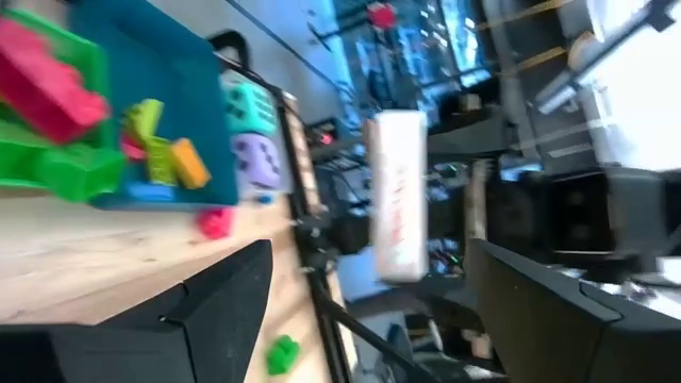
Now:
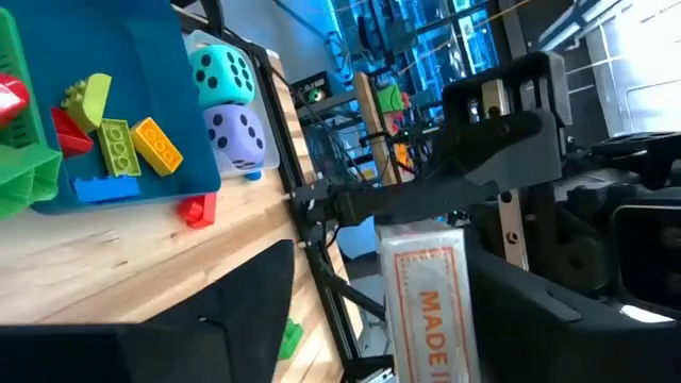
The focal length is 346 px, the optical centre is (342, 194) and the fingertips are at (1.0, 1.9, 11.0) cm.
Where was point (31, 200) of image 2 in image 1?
[99, 190]
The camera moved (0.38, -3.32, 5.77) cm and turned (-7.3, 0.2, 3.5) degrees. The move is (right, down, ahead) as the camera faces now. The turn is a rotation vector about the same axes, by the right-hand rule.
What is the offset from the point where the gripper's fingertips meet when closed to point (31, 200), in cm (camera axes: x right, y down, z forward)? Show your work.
Same point in image 1: (99, 190)
Lens distortion: small
Without the rotation = (99, 190) rotated by (7.3, -0.2, -3.5) degrees = (94, 161)
Disparity in x = 94 - 31 = 63 px
Pixels from centre = 94 - 342 = -248 px
Depth = (focal length * move right - pixels from centre * move ahead) / disparity = (346 * 0.38 - (-248) * 5.77) / 63 = (131.48 - (-1430.96)) / 63 = 1562.44 / 63 = 24.8 cm
Right of the camera ~ -22.7 cm
Down from the camera ~ 0.4 cm
From the fingertips = (right, down, depth) - fingertips = (-22.7, 0.4, 24.8) - (1.0, 1.9, 11.0) = (-23.7, -1.5, 13.8) cm
Between the fingers? no
